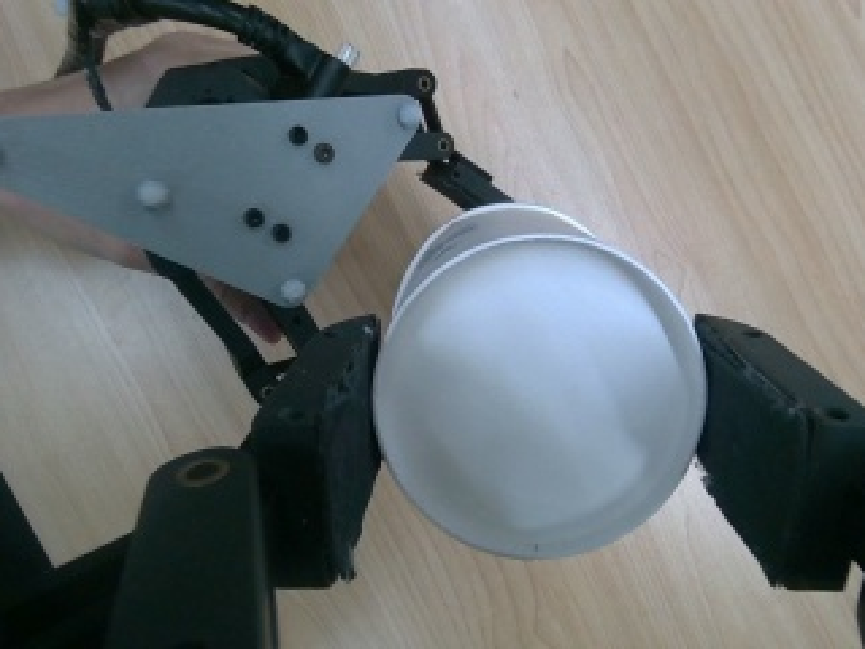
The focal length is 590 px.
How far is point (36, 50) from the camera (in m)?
0.32
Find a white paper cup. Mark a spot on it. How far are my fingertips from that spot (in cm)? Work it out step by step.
Where the fingertips would meet: pixel (529, 358), depth ≈ 11.2 cm
White paper cup: pixel (541, 385), depth ≈ 8.9 cm
Forward = object depth − fingertip depth = 8.9 − 11.2 = -2.3 cm
Right of the fingertips ≈ 0.0 cm
Down from the fingertips ≈ 0.3 cm
Straight-line distance = √(forward² + right² + down²) = √((-2.3)² + 0.0² + 0.3²) = 2.3 cm
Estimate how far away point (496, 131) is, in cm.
32.9
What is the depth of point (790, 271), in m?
0.34
